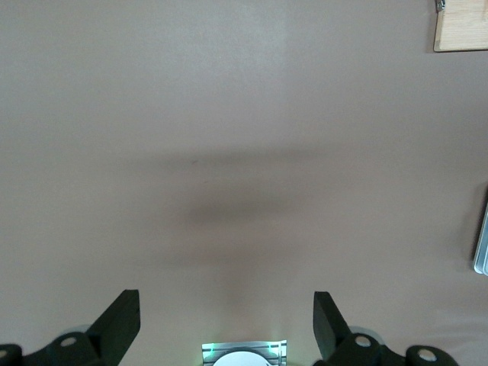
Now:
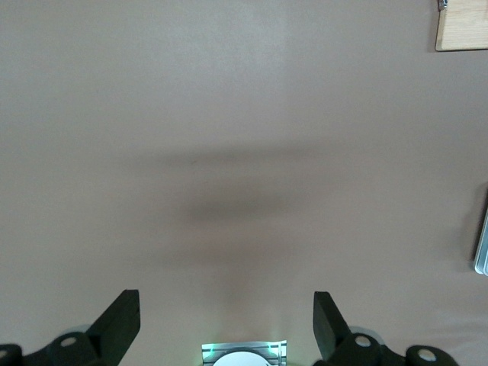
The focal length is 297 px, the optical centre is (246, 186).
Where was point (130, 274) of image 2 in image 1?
[130, 274]
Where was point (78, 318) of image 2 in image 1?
[78, 318]
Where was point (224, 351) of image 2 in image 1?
[224, 350]
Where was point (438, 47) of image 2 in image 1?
[436, 48]
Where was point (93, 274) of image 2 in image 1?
[93, 274]
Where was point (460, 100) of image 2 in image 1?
[458, 100]
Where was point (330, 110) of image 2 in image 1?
[330, 110]
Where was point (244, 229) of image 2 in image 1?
[244, 228]
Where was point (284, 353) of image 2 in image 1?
[284, 353]
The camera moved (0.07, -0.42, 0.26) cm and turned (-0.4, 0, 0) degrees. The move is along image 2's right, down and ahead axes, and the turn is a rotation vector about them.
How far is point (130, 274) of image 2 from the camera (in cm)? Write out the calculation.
Same point in image 1: (130, 274)
Lens distortion: small
Corrected for the turn = (130, 274) rotated by (0.4, 0, 0) degrees = (130, 272)
Shift in y = 272 - 274 = -2 px, too small to triangulate
Depth by eye ≈ 60.1 cm
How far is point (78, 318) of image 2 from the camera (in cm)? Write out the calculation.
Same point in image 1: (78, 318)
Lens distortion: small
Corrected for the turn = (78, 318) rotated by (0.4, 0, 0) degrees = (79, 316)
Shift in y = 316 - 318 = -2 px, too small to triangulate
Depth by eye ≈ 63.0 cm
